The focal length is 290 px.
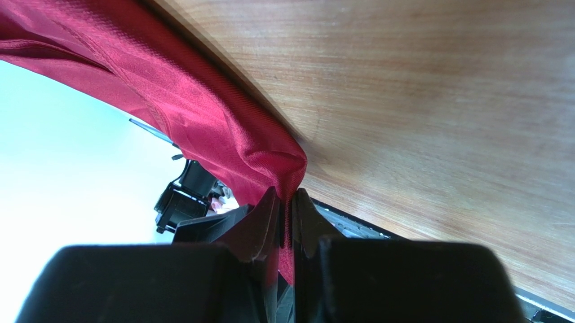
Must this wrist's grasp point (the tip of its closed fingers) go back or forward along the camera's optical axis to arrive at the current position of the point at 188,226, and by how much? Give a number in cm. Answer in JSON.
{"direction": "forward", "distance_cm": 6.6}

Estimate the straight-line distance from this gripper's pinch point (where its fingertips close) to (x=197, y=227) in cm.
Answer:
9.5

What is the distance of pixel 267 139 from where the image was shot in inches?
4.53

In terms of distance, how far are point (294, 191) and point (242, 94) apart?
0.054 meters

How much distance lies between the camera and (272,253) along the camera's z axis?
7.6cm

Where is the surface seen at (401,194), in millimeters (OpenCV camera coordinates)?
(50, 14, 123)

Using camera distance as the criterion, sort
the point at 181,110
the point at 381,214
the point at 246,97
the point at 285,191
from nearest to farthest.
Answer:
the point at 246,97 → the point at 285,191 → the point at 181,110 → the point at 381,214

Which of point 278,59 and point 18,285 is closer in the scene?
point 278,59

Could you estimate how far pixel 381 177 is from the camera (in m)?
0.114

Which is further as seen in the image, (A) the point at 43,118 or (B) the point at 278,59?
(A) the point at 43,118

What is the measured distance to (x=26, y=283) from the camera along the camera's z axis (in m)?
0.694

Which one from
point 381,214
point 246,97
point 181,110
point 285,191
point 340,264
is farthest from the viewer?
point 381,214

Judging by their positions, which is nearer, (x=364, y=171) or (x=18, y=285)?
(x=364, y=171)

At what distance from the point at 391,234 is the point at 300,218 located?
225mm

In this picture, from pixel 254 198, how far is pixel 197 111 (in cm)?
6.8

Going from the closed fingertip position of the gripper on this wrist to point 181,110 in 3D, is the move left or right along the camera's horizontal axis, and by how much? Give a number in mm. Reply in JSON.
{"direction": "left", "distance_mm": 58}

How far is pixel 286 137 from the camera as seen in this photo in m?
0.116

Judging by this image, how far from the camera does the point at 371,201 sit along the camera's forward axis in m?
0.172

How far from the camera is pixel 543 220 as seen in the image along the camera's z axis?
0.077 m

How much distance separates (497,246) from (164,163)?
0.850m

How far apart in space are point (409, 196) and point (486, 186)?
0.046m

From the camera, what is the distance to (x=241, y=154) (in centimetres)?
12.7

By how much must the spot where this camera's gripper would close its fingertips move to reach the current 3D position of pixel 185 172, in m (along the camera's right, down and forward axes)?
(-0.190, 0.007, 0.412)

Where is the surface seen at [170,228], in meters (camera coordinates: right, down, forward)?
(-0.202, 0.120, 0.511)

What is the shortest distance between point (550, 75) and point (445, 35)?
0.013m

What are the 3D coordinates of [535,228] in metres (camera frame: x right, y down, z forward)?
(0.075, 0.020, 0.085)

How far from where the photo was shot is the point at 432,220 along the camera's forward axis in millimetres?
140
